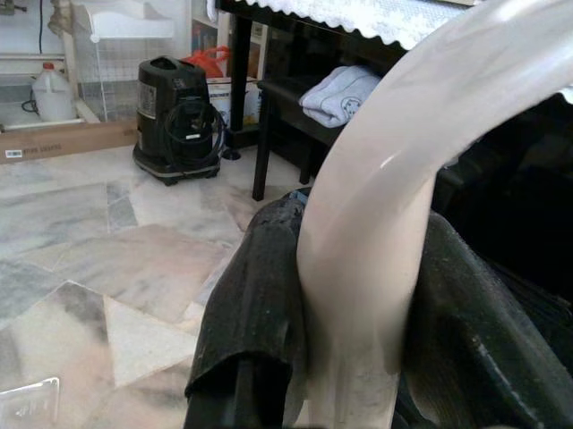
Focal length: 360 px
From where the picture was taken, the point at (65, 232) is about 104.3 centimetres away.
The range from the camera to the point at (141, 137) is 130.5 centimetres.
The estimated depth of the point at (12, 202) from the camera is 111.5 centimetres.
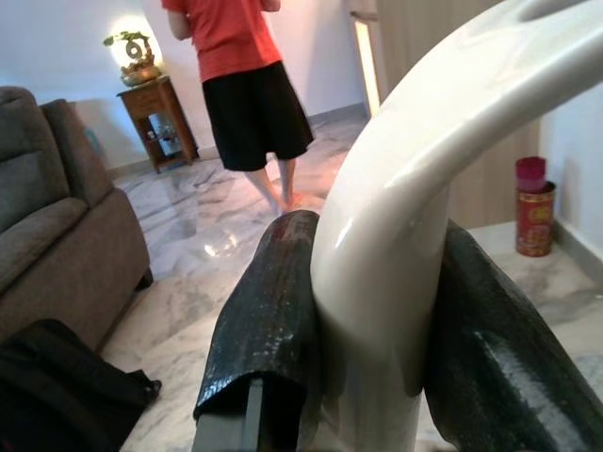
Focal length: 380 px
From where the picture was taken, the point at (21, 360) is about 90.9 centimetres away.
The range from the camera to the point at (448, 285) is 6.4 centimetres.
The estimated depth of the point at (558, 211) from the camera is 116.3 centimetres.
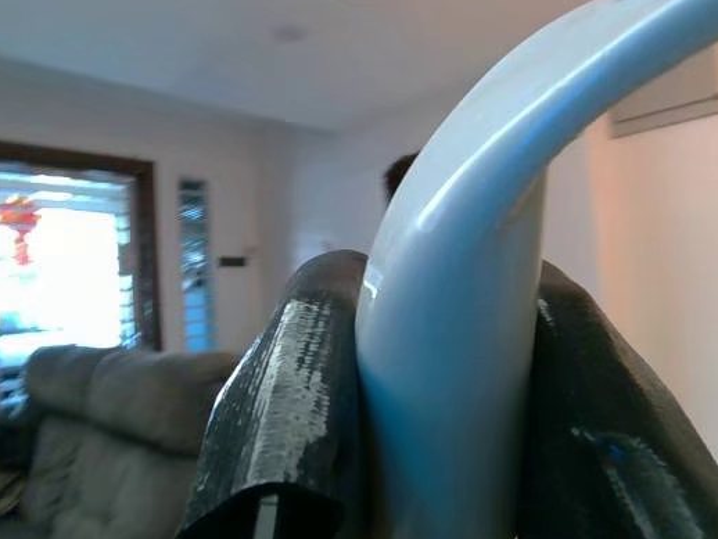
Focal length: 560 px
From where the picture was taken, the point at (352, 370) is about 6.4 centimetres away.
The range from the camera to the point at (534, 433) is 6.3 centimetres.
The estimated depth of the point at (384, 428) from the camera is 6.3 centimetres.
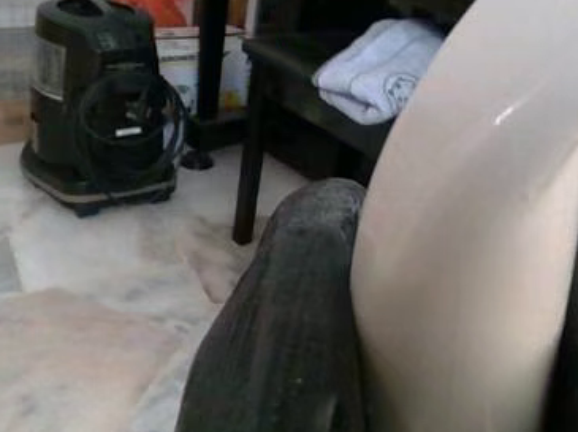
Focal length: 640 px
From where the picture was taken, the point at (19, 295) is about 111.6 centimetres away.
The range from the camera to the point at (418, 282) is 5.8 centimetres.
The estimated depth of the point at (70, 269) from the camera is 118.8 centimetres.
